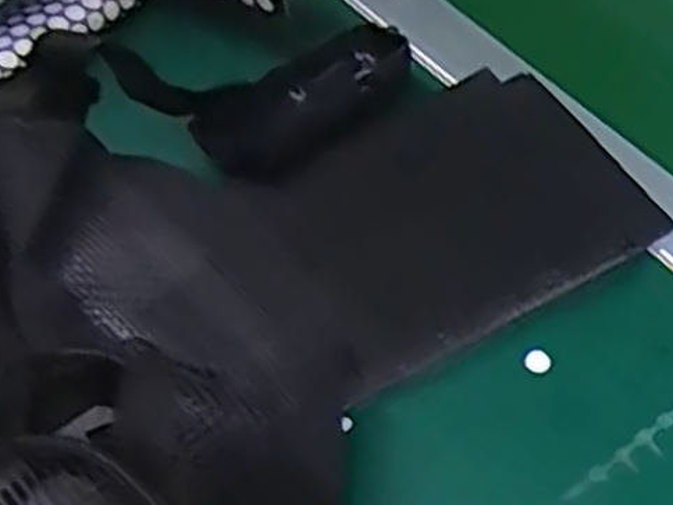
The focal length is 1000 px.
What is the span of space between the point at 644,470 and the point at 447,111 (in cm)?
20.7

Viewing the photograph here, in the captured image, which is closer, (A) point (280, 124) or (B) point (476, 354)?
(B) point (476, 354)

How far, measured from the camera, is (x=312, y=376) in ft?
1.223

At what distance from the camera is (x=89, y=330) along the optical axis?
1.202 feet

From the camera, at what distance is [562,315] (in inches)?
16.89

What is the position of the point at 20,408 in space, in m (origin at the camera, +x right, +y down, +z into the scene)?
(-0.107, 0.055, 0.363)

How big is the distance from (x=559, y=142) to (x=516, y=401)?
148mm

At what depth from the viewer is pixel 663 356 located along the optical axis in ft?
1.337

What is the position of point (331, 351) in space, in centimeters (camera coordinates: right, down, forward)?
(-0.1, 3.8, 38.5)

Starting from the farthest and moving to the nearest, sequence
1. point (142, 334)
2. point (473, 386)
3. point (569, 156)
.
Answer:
point (569, 156), point (473, 386), point (142, 334)

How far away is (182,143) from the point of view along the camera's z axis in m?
0.515

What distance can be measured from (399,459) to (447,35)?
23.3 cm

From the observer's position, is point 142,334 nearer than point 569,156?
Yes

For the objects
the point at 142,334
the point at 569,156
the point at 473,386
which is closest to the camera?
the point at 142,334

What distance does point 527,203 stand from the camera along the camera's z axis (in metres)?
0.490

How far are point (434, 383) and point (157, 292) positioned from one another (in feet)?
0.382

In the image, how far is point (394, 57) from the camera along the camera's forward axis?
51.1cm

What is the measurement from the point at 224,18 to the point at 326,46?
0.069 metres

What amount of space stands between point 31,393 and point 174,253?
0.070 m

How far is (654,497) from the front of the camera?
373 millimetres

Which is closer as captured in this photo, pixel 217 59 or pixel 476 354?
pixel 476 354

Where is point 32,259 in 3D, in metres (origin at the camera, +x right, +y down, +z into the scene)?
(-0.112, 0.004, 0.404)

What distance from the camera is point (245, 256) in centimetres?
40.0
